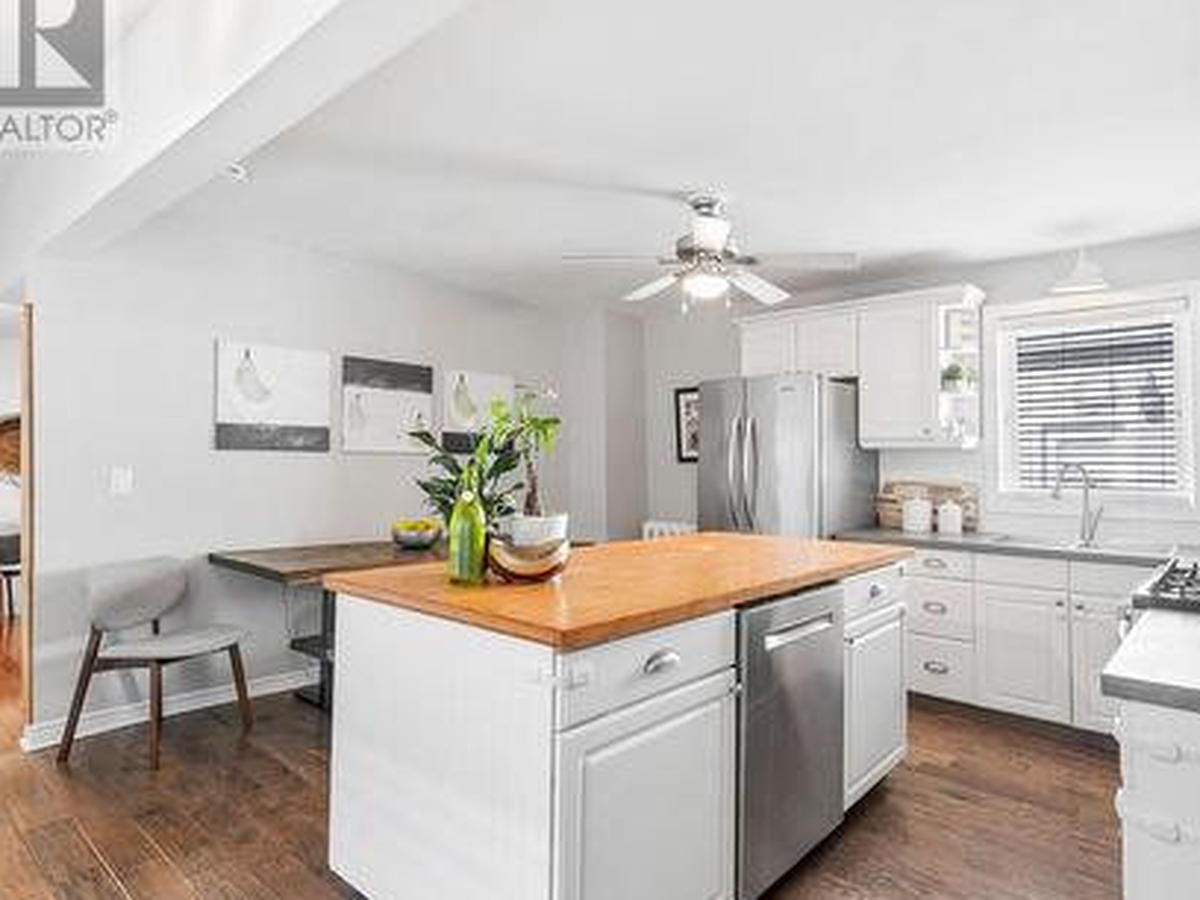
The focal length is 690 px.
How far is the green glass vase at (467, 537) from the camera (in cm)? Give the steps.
Edge pixels: (467, 491), (467, 584)
Physical size: about 24.4 cm
Apparent size = 584 - 491 = 93 px
Depth = focal length * physical size / apparent size = 690 * 24.4 / 93 = 181.0 cm
